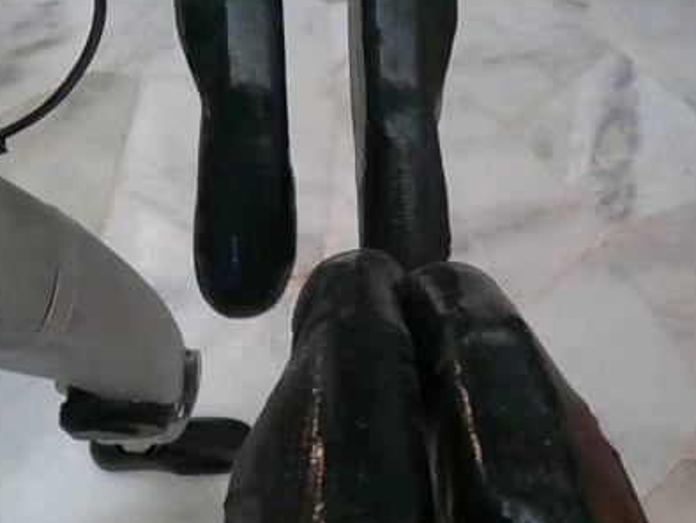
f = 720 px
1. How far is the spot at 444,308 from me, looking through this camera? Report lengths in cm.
7.7 centimetres
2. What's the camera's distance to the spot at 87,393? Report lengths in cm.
47.4 centimetres
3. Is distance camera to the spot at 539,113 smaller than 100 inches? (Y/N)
Y
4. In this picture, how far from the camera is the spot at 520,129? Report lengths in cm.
116.5 centimetres
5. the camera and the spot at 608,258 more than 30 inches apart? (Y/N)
Y
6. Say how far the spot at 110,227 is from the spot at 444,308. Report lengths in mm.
1021 millimetres
